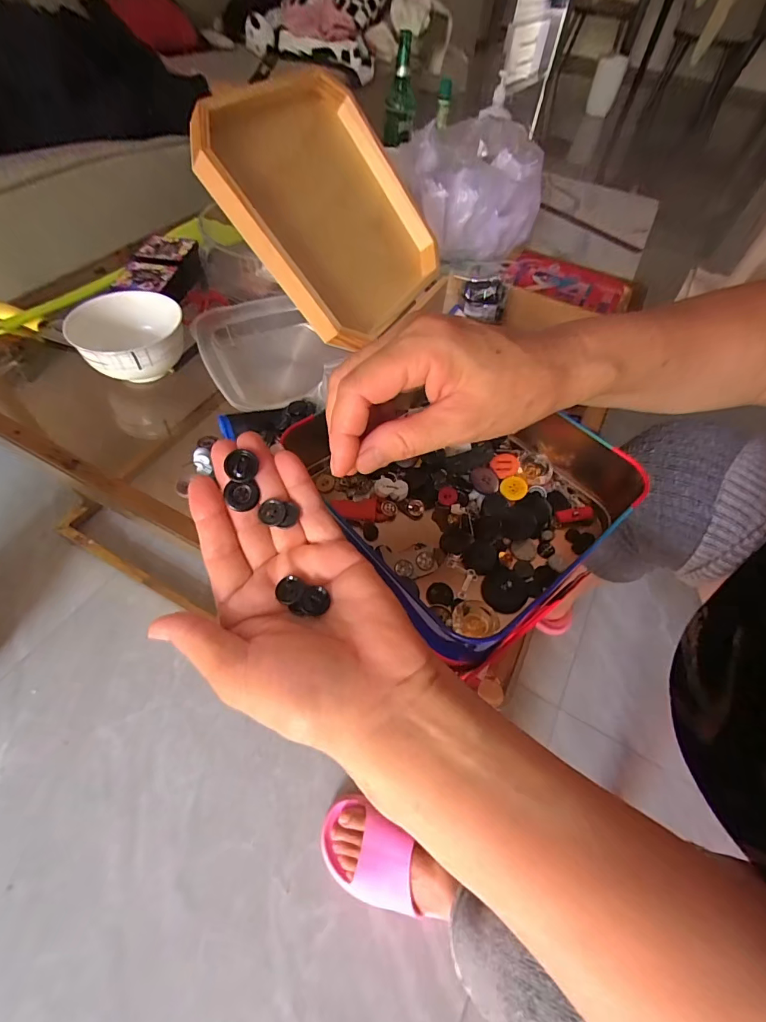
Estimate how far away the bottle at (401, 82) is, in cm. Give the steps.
Edges: (407, 29), (397, 147)
Real span ~ 27.9 cm
Span in the image = sqrt((407 - 397)**2 + (147 - 29)**2) = 118 px
Focal length ~ 430 px
Depth = focal length * real span / span in the image = 430 * 27.9 / 118 = 101.7 cm
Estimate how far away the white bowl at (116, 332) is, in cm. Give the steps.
Edges: (62, 335), (185, 335)
Real span ~ 14.7 cm
Span in the image = 185 - 62 = 123 px
Depth = focal length * real span / span in the image = 430 * 14.7 / 123 = 51.4 cm
